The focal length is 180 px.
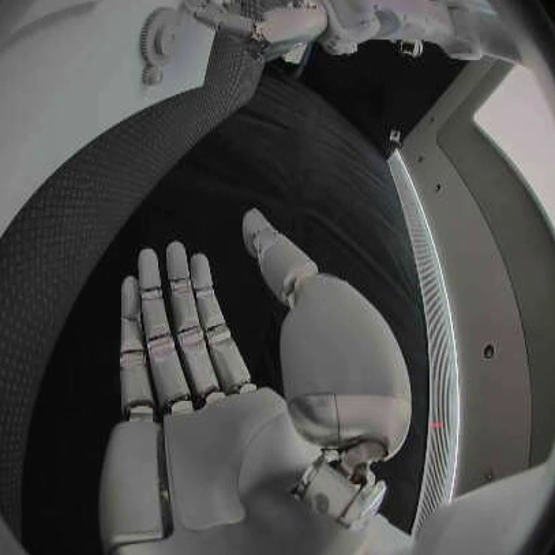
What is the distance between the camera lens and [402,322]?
46.00 inches

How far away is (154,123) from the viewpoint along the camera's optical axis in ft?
0.634

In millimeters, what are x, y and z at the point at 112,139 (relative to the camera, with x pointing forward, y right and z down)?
(132, -188, -133)

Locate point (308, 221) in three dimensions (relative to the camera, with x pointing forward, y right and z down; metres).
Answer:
(0.943, 0.169, -0.237)

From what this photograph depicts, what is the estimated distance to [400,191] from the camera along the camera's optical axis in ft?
6.771

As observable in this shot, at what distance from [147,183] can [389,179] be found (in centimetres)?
262.5

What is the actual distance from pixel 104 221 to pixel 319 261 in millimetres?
844

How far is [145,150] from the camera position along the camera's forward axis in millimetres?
204

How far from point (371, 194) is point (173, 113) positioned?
1732mm

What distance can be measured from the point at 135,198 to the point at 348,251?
1050 mm

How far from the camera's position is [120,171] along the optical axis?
17.0 centimetres

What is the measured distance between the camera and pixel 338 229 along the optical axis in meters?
1.065

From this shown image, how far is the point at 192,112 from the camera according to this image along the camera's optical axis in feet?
0.920

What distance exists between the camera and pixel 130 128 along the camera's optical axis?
0.151 meters

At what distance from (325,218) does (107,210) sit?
3.340 feet

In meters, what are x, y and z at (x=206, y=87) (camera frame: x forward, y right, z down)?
(0.275, -0.134, -0.313)

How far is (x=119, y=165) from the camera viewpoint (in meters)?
0.163
